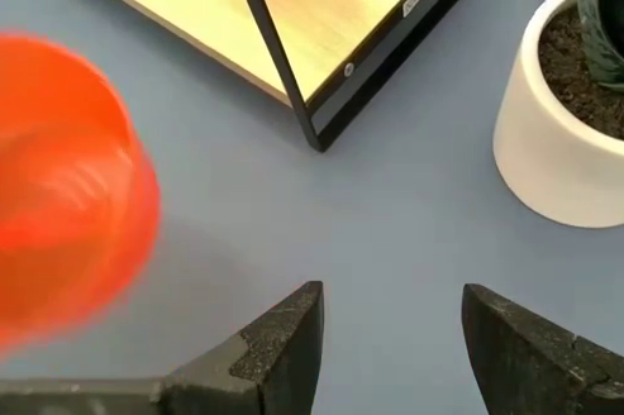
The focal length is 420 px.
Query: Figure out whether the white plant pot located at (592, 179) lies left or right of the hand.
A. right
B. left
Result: A
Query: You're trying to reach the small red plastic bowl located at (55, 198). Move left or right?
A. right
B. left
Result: B
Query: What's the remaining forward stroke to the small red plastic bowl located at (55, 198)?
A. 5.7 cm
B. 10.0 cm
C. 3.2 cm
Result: A
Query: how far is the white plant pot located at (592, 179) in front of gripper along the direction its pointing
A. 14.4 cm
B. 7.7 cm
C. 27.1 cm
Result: B
